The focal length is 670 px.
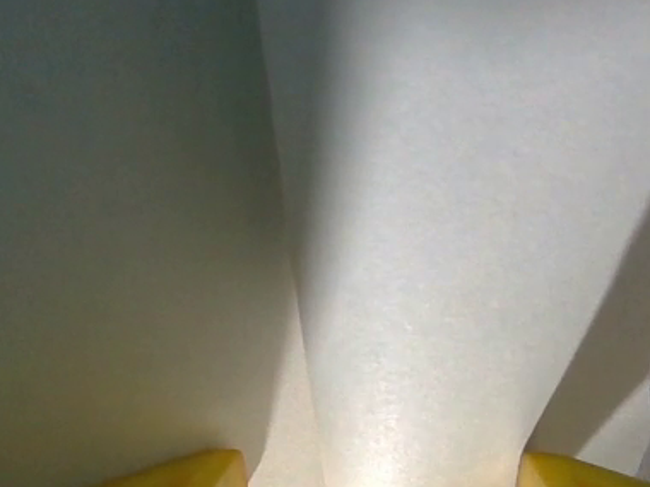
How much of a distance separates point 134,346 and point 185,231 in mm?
14

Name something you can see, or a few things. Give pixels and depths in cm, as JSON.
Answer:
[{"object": "paper", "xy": [472, 178], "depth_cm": 9.0}]

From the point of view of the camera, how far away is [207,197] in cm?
7.5

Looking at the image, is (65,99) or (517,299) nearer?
(65,99)

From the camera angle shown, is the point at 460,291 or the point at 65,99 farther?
the point at 460,291

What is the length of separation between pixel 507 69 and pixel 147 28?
0.150ft

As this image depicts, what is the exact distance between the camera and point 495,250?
0.313ft

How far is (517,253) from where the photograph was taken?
97 mm

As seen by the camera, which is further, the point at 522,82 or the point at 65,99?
the point at 522,82

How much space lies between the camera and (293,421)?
0.096 m

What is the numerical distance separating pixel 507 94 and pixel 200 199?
0.139 feet

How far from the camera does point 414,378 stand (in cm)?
9.8

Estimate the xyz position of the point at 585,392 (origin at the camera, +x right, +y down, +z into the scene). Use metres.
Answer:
(0.046, 0.026, 0.114)

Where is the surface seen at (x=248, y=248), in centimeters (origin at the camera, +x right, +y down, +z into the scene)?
(-0.9, 0.1, 8.1)

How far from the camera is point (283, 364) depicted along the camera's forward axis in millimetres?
91

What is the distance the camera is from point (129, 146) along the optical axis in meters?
0.067

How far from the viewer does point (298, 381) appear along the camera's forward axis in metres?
0.094

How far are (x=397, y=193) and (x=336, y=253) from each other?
11 millimetres
